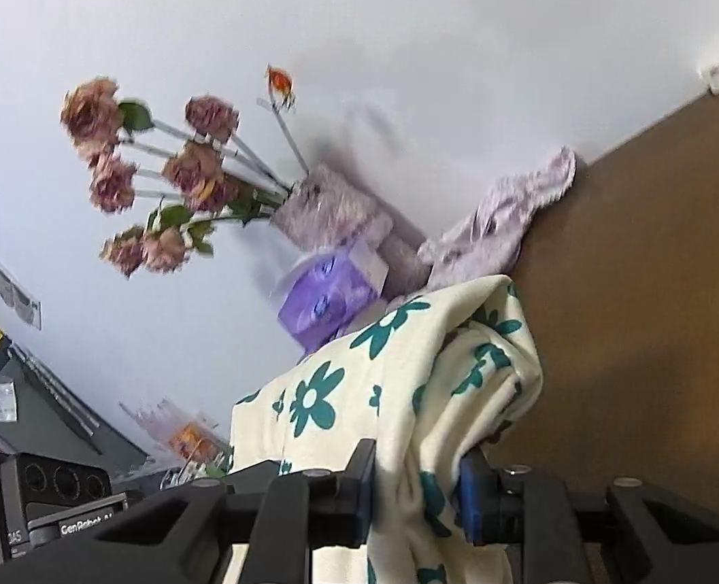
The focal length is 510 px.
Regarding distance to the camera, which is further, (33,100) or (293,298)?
(33,100)

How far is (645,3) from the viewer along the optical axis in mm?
424

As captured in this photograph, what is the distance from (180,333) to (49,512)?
123.0cm

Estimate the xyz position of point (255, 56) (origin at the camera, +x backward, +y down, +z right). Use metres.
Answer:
(-0.695, -0.353, -0.163)

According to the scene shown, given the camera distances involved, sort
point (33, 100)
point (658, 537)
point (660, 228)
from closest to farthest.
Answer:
point (658, 537)
point (660, 228)
point (33, 100)

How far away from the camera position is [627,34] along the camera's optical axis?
0.458 meters

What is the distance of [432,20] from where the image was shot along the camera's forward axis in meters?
0.555

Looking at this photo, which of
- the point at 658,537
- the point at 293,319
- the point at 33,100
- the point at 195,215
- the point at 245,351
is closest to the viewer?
the point at 658,537

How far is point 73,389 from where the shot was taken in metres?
2.496

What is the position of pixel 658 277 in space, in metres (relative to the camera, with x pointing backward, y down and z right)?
(-0.330, -0.014, 0.219)

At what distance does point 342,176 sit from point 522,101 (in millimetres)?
312

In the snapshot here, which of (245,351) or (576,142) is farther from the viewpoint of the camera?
(245,351)

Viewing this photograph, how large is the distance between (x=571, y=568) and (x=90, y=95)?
60.8cm

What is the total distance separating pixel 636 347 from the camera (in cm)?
30.4

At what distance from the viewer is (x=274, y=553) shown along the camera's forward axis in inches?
2.59

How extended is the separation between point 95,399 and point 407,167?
2339 millimetres

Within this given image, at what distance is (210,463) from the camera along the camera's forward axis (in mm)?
1749

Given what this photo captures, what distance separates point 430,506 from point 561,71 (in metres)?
0.563

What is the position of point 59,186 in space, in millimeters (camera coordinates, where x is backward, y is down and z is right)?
(-1184, -293, -816)

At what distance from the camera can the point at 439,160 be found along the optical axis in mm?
691

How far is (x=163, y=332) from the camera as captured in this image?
1463 mm

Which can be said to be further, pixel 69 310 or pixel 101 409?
pixel 101 409

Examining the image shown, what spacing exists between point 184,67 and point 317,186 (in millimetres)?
336
